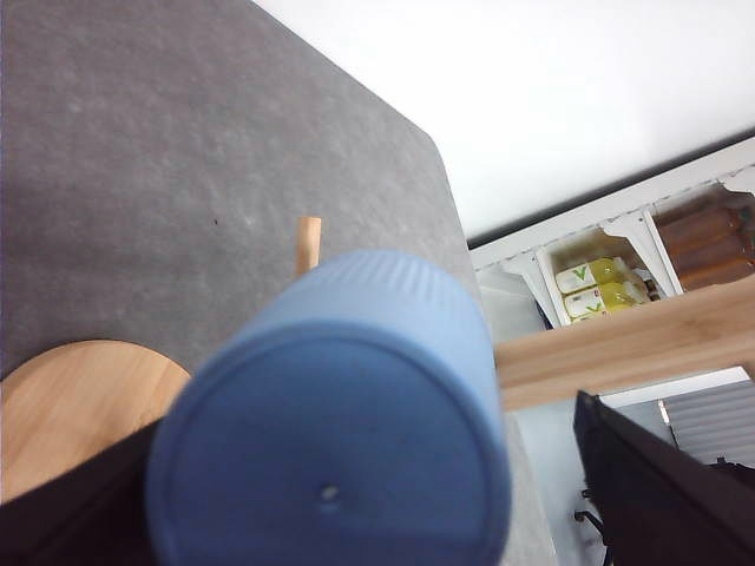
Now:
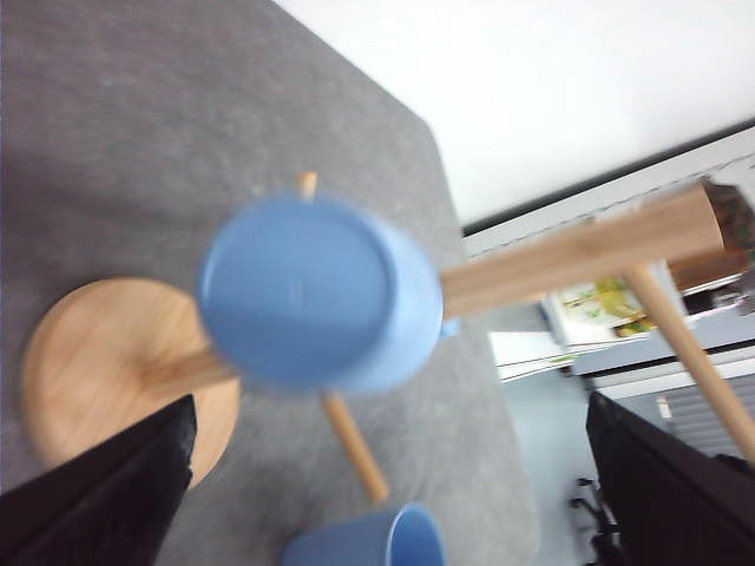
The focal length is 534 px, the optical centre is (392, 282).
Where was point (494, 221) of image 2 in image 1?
[500, 233]
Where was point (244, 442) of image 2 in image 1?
hidden
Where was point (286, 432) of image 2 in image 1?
hidden
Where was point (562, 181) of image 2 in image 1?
[569, 192]
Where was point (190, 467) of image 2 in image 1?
on the gripper
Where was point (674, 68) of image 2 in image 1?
[688, 74]
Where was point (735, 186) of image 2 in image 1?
[748, 194]
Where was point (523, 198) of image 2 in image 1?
[529, 211]
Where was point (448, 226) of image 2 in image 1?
[456, 245]
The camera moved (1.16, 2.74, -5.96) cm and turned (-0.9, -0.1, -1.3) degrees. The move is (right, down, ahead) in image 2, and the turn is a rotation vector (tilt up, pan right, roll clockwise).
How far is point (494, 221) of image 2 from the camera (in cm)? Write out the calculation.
In image 1: (500, 233)
Lens distortion: small
Without the rotation = (500, 233) rotated by (0.9, 0.1, 1.3) degrees = (502, 227)
Shift in x = 502 - 494 = 8 px, too small to triangulate
Estimated depth ≈ 167.3 cm
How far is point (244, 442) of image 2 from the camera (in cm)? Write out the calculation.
In image 1: hidden, so can't triangulate
Estimated depth ≈ 42.9 cm
